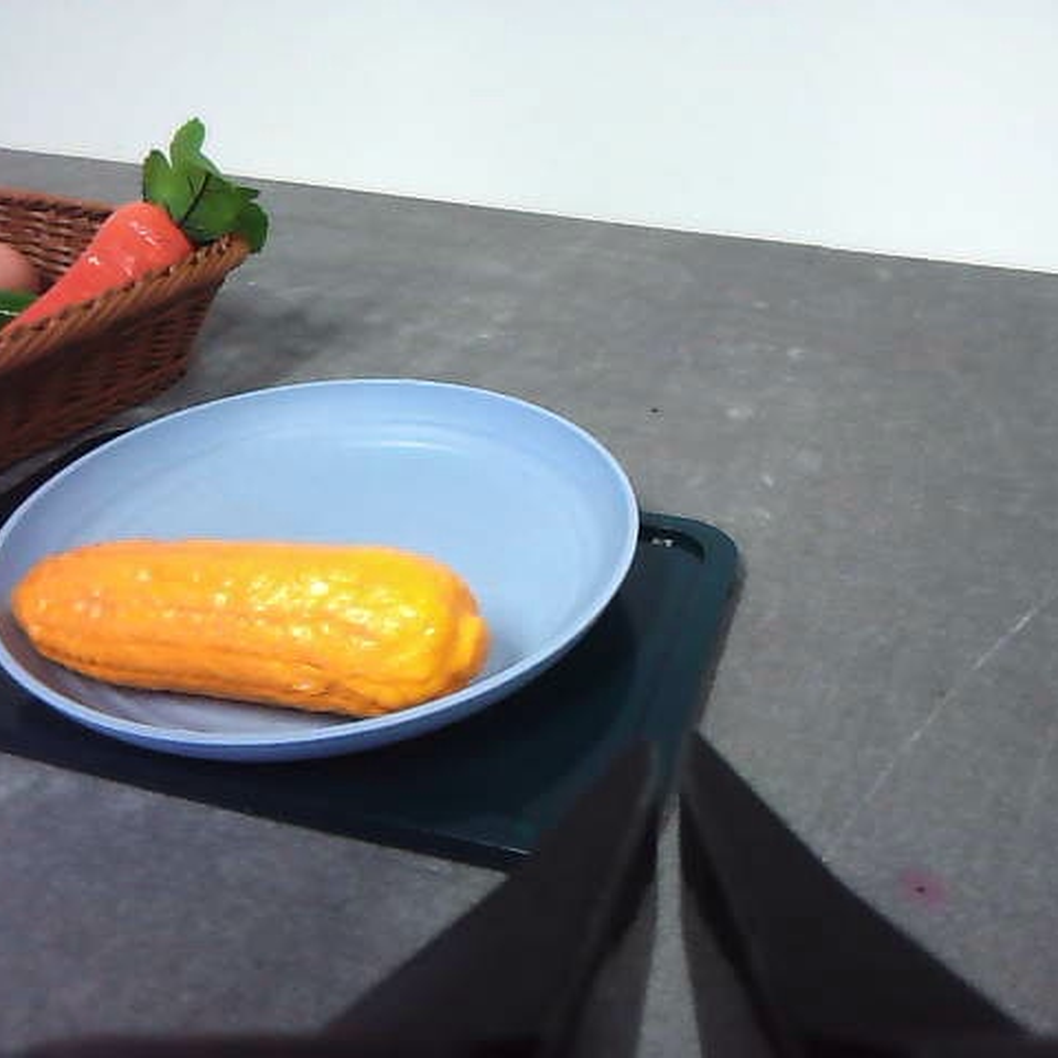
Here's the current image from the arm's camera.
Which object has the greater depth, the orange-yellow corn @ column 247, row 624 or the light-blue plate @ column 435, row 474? In this photo, of the orange-yellow corn @ column 247, row 624 and the light-blue plate @ column 435, row 474, the more distant one is the light-blue plate.
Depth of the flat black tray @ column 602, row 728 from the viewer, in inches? Relative to the camera, the flat black tray @ column 602, row 728 sits at a depth of 11.4in.
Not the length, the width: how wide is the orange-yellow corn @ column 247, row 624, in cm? The width across the orange-yellow corn @ column 247, row 624 works out to 4.3cm.
